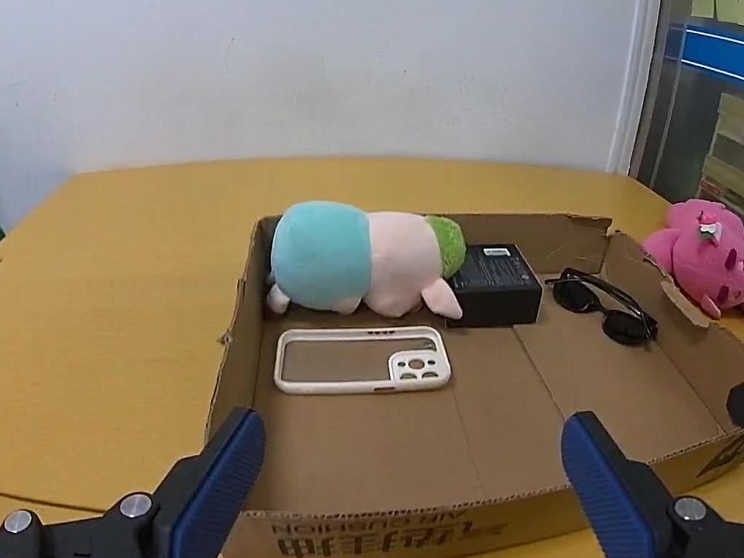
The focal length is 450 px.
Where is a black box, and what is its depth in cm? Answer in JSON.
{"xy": [497, 288], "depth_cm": 44.2}
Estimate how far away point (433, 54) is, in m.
0.84
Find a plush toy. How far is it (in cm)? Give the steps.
Pixel: (333, 255)
Edge pixels: (271, 256), (461, 262)
Span in the image = √((461 - 271)² + (262 - 256)²) = 190 px
Actual span ≈ 18.0 cm
Distance from the camera = focal length · actual span / span in the image = 450 · 18.0 / 190 = 42.6 cm
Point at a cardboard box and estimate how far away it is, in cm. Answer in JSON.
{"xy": [370, 481], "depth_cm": 29.5}
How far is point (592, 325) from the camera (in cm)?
47.6
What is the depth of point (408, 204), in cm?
73.0
